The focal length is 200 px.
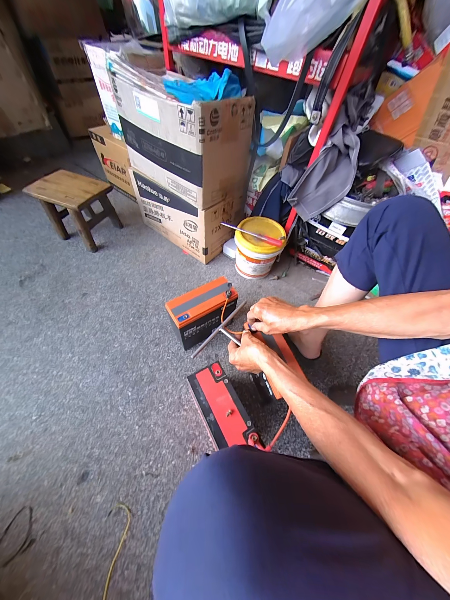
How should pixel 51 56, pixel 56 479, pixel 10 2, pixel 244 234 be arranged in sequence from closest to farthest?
pixel 56 479 → pixel 244 234 → pixel 10 2 → pixel 51 56

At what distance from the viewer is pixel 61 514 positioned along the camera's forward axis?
1.356 feet

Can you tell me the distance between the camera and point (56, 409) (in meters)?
0.52

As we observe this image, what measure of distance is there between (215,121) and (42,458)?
0.89m

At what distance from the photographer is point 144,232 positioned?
95.1cm

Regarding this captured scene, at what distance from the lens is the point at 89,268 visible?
0.80 m

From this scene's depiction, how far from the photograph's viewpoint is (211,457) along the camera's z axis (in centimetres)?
16.0

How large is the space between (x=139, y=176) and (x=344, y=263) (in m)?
0.78

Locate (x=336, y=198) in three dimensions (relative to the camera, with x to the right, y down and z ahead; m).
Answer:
(0.340, -0.309, 0.619)

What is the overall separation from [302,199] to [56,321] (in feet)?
2.94

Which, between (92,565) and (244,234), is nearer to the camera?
(92,565)

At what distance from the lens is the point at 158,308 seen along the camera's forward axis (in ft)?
2.32

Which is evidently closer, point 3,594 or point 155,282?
point 3,594

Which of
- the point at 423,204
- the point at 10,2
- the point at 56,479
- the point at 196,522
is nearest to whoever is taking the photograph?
the point at 196,522

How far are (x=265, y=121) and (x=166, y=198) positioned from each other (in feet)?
1.28

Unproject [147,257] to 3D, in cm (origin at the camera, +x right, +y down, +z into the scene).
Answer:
(-32.3, -17.6, 84.1)

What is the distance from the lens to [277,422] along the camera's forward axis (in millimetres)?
531

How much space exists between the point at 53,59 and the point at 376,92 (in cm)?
189.2

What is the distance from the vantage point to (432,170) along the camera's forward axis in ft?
1.92

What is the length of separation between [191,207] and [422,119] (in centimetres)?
67.1

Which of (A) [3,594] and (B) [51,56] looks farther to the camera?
(B) [51,56]

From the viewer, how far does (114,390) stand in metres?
0.55

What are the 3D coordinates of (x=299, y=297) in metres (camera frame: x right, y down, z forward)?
(0.288, -0.009, 0.784)
